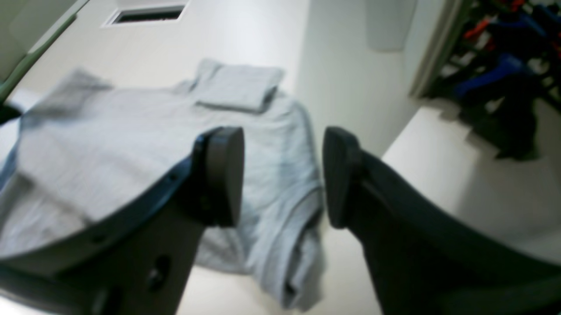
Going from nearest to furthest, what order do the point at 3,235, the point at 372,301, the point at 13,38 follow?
1. the point at 372,301
2. the point at 3,235
3. the point at 13,38

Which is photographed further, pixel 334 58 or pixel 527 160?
pixel 334 58

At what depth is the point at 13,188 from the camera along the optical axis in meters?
0.362

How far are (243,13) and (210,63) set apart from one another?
0.567 ft

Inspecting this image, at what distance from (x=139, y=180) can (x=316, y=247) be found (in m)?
0.254

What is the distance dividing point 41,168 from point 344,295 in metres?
0.469

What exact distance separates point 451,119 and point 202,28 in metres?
0.517

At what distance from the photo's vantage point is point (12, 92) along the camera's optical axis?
0.524 meters

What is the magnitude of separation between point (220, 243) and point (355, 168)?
0.795 feet

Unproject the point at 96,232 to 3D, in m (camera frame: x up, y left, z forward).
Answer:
(-0.018, 0.044, 0.056)

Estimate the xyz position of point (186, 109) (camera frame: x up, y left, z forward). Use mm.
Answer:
(82, 161, 406)

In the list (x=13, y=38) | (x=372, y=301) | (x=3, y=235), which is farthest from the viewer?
(x=13, y=38)

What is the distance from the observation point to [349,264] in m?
0.267

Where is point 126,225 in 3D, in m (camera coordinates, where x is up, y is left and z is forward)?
(-0.017, 0.038, 0.059)

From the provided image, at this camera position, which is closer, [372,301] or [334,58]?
[372,301]

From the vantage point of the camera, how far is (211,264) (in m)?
0.282

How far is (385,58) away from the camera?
41.0 centimetres

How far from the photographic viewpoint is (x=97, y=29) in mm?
603

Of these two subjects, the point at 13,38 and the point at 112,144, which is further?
the point at 13,38

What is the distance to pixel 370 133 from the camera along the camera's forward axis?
1.126 feet

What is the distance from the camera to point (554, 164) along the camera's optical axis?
0.285 metres

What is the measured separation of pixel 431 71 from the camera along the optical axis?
12.74 inches

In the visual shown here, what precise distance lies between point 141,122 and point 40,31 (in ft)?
1.875
